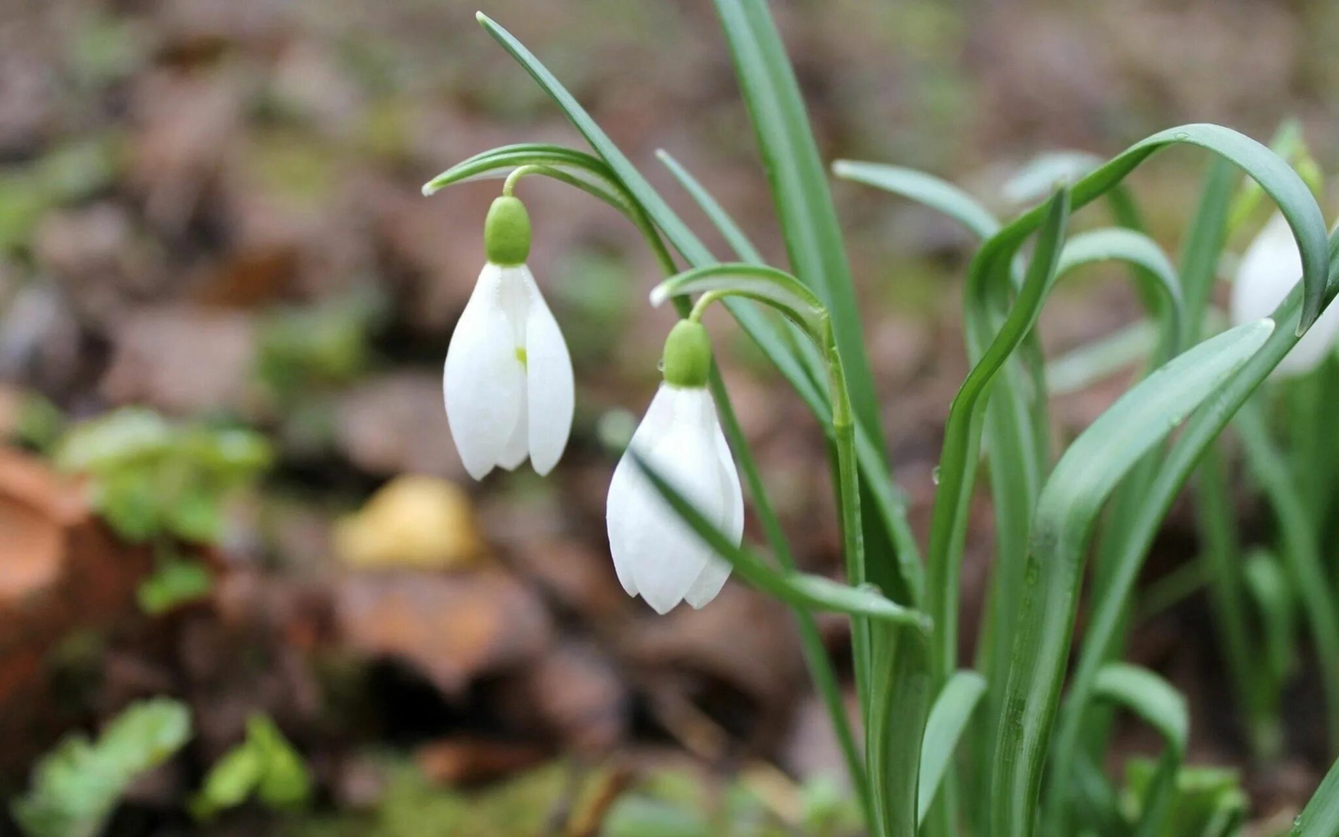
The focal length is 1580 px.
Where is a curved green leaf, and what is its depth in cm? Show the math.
Position in the image: (748, 322)
Edges: (484, 16), (917, 591)
Span in pixels = sqrt((917 - 484)**2 + (591 - 16)**2) = 720 px
Actual span ~ 8.2 cm
Depth = focal length * actual span / span in pixels = 1580 * 8.2 / 720 = 18.0 cm
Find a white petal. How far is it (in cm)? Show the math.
Position in the image: (655, 516)
Edges: (658, 612), (695, 390)
Span in pixels = sqrt((695 - 658)**2 + (612 - 390)**2) = 225 px
Actual span ~ 2.2 cm
Depth = focal length * actual span / span in pixels = 1580 * 2.2 / 225 = 15.4 cm
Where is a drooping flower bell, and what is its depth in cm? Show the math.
Position in the image: (683, 467)
Edges: (664, 612), (688, 320)
Span in pixels = sqrt((688 - 664)**2 + (612 - 320)**2) = 293 px
Actual span ~ 2.9 cm
Depth = focal length * actual span / span in pixels = 1580 * 2.9 / 293 = 15.6 cm
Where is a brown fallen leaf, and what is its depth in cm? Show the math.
Position in the image: (444, 623)
Edges: (338, 612), (552, 633)
Span in pixels = sqrt((552 - 338)**2 + (633 - 612)**2) = 215 px
Actual span ~ 3.8 cm
Depth = focal length * actual span / span in pixels = 1580 * 3.8 / 215 = 27.9 cm
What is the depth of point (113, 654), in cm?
25.1
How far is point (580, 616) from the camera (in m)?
0.311
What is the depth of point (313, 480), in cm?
35.2
